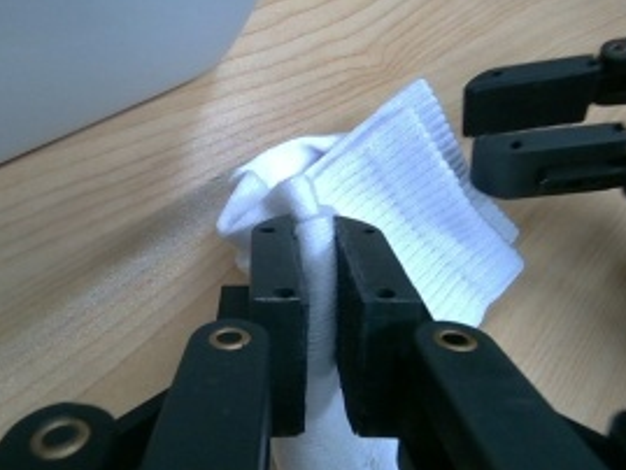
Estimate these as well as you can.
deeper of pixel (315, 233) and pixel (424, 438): Pixel (315, 233)
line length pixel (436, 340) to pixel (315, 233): 4.2 centimeters
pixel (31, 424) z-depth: 5.5 centimeters
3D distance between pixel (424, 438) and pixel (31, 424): 5.3 centimeters
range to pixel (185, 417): 5.6 centimeters
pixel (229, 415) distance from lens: 5.7 centimeters
